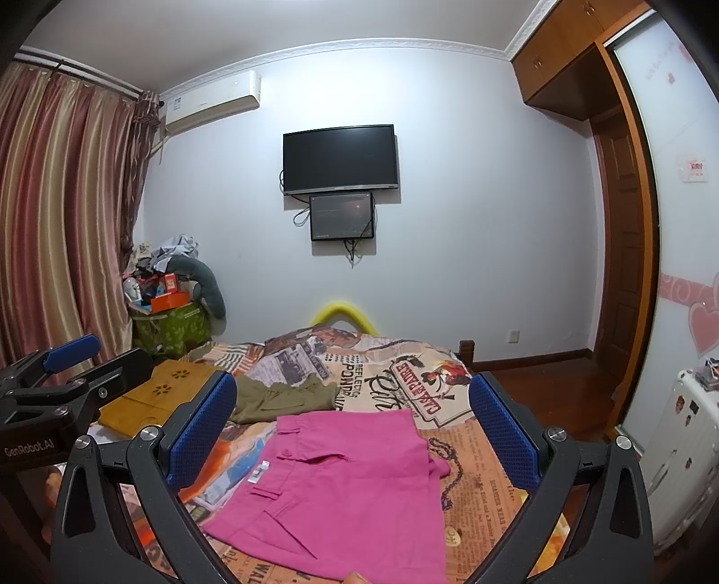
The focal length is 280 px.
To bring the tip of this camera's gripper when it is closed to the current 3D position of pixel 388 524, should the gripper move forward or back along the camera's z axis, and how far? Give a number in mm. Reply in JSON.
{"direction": "forward", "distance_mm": 159}

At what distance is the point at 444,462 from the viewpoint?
0.42m

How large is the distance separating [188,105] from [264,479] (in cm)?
239.0

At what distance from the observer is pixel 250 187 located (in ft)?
5.67

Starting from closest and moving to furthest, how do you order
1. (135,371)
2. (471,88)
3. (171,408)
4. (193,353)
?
(135,371), (171,408), (193,353), (471,88)

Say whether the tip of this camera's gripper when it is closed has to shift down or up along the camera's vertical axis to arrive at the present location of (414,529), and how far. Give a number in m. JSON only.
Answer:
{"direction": "down", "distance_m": 0.284}

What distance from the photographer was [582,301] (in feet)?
5.53

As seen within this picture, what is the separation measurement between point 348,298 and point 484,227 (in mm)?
1038

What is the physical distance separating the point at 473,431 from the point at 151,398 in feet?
3.23

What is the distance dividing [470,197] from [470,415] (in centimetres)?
150.1

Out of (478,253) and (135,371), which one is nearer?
(135,371)

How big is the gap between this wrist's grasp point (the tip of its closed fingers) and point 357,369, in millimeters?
782

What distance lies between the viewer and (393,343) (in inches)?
39.29

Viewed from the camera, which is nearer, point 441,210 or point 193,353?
point 193,353

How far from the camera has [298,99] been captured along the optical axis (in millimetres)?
1571

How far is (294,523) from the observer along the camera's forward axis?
10.60 inches

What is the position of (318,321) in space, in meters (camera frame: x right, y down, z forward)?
(-0.221, 0.155, 1.845)

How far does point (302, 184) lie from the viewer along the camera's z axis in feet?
5.36

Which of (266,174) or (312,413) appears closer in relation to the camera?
(312,413)

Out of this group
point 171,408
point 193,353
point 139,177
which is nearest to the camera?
point 171,408

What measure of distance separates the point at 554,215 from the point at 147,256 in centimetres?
310.0

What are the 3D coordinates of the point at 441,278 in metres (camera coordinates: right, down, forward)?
(0.586, -0.130, 1.752)

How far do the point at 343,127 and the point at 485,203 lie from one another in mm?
1058

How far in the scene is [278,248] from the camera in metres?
1.80

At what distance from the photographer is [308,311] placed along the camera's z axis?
6.125 ft

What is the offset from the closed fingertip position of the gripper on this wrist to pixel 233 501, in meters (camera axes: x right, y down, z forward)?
(-0.172, 0.259, 0.167)

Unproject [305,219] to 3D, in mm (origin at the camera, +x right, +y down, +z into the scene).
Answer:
(-298, -514, 1748)
